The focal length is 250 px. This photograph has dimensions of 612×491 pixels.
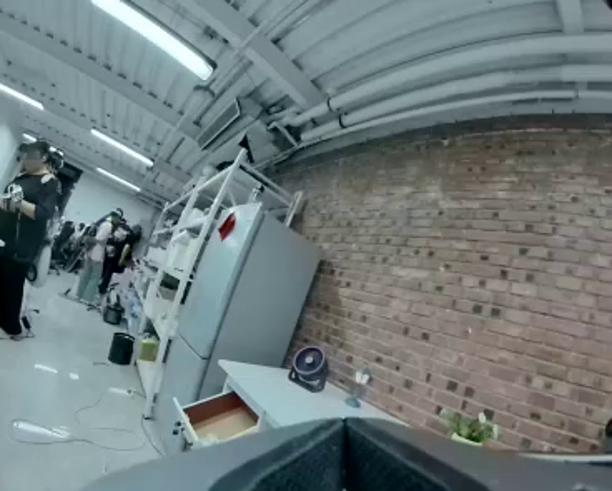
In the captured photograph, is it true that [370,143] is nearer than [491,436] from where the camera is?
No

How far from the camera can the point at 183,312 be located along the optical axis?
4.828 ft

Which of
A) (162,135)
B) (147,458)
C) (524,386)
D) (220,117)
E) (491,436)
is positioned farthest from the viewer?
(162,135)

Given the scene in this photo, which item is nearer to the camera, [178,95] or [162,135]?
[178,95]

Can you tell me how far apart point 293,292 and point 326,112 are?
133.2cm

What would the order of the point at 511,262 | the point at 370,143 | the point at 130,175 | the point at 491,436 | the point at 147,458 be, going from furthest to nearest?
the point at 130,175
the point at 370,143
the point at 147,458
the point at 511,262
the point at 491,436

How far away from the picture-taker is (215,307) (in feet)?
3.954

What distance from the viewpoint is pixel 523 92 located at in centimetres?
107.6

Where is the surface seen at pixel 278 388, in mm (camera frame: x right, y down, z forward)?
(-123, 561, 896)

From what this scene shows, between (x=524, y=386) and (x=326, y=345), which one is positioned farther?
(x=326, y=345)

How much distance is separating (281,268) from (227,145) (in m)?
2.207

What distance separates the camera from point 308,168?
7.891 feet

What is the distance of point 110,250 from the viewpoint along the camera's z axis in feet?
11.944

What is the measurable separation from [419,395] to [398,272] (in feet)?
2.054

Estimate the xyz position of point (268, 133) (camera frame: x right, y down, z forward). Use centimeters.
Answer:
(-37.0, -108.1, 243.7)

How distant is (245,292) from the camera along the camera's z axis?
4.203 ft

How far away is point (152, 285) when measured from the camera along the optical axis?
2.378 m

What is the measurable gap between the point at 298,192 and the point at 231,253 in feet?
3.346

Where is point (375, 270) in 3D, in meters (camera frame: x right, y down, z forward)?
(0.382, 0.132, 1.358)

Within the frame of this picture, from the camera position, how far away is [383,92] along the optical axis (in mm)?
1775

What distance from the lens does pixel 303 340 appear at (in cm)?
149.3

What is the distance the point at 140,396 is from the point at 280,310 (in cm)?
134.2

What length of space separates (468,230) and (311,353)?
958 mm
